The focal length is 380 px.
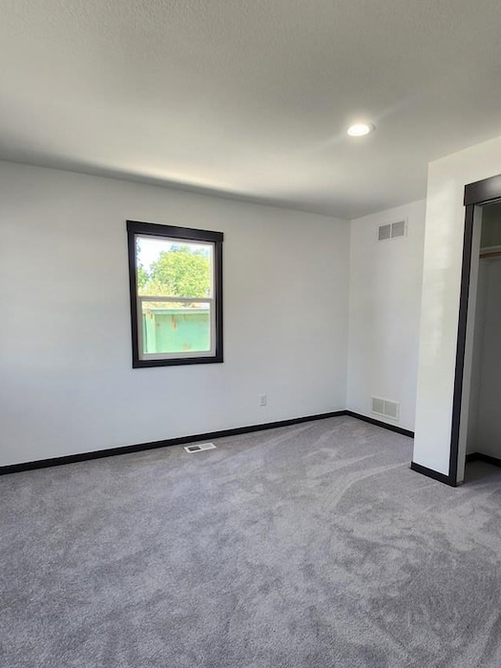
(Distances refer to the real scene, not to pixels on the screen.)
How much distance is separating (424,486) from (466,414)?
0.68m

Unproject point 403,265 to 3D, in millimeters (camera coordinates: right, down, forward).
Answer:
(1749, -763, 4329)

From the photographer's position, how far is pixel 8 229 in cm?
324

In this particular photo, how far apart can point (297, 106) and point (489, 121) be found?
1.25 meters

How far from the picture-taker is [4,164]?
3221 millimetres

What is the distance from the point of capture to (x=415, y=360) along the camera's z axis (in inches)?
165

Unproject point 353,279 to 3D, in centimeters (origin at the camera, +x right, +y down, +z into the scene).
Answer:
(137, -71, 501)

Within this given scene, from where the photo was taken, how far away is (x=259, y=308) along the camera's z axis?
4400 mm

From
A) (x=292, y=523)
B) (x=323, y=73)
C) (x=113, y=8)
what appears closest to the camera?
(x=113, y=8)

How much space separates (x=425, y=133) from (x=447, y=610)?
111 inches

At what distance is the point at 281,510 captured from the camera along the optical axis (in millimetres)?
2609

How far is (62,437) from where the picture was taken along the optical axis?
3459 millimetres

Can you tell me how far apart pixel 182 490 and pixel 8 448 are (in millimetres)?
1631

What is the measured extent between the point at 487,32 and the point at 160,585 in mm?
3007

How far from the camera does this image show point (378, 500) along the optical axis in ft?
8.97

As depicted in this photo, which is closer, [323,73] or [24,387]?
[323,73]

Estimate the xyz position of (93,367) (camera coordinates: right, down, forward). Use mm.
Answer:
(-1482, 334, 3574)

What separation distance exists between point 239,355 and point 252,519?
2080 millimetres

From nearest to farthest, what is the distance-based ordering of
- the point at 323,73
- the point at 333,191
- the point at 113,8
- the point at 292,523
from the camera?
the point at 113,8
the point at 323,73
the point at 292,523
the point at 333,191

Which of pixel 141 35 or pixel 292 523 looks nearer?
pixel 141 35

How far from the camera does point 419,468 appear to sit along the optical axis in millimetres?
3221

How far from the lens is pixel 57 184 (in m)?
3.41
